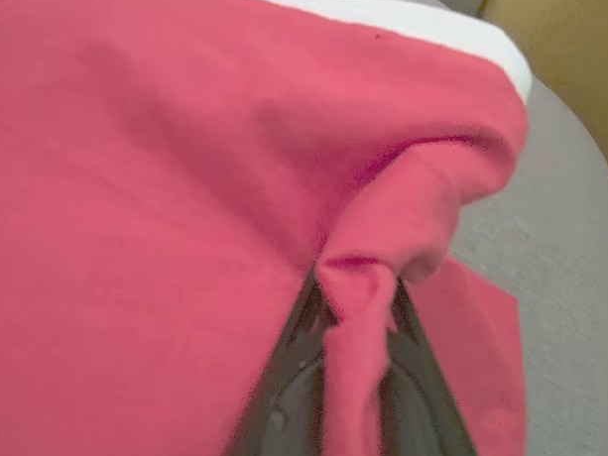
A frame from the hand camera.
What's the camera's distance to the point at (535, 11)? Close to 40.6 cm.
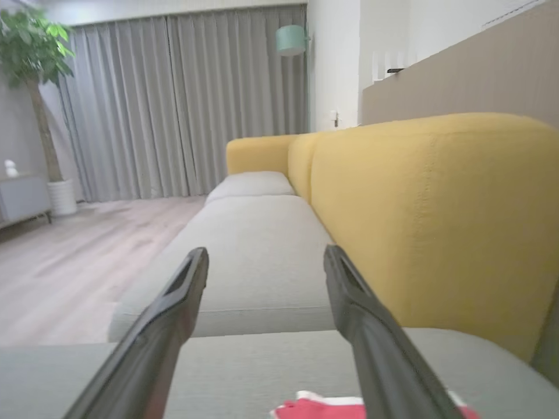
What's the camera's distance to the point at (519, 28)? Close to 64.1 cm.
